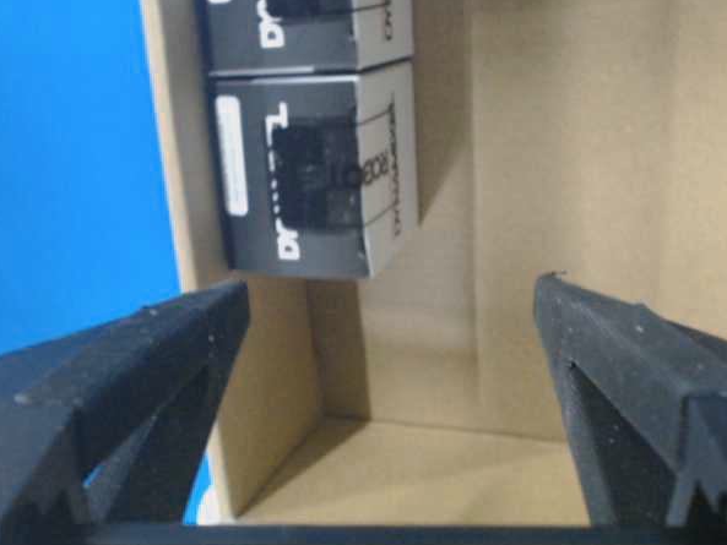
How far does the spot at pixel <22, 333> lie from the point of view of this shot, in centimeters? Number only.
37.3

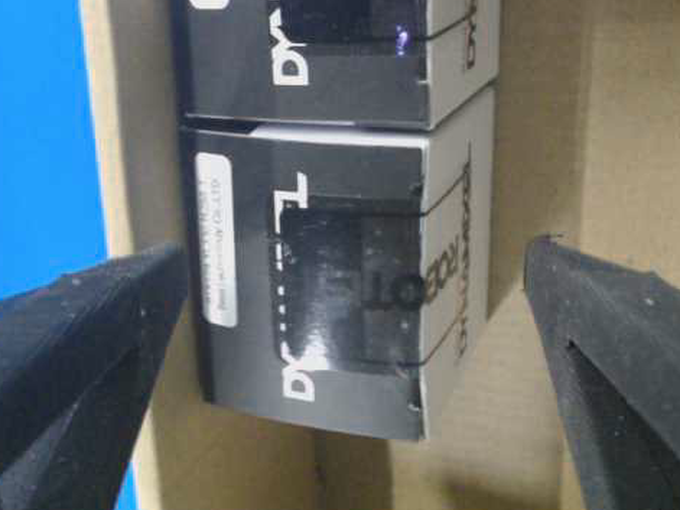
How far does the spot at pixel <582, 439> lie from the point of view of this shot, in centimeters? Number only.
13.2

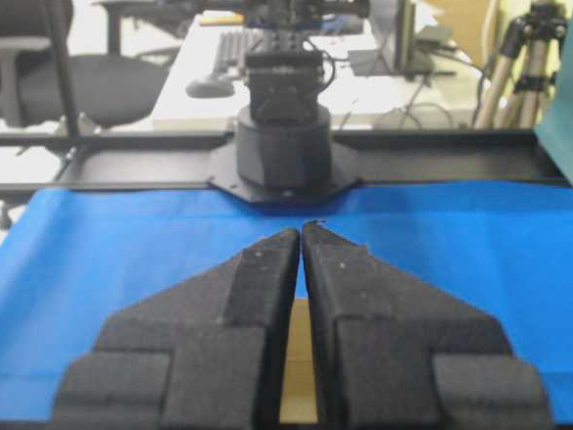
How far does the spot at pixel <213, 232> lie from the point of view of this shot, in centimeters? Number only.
62.2

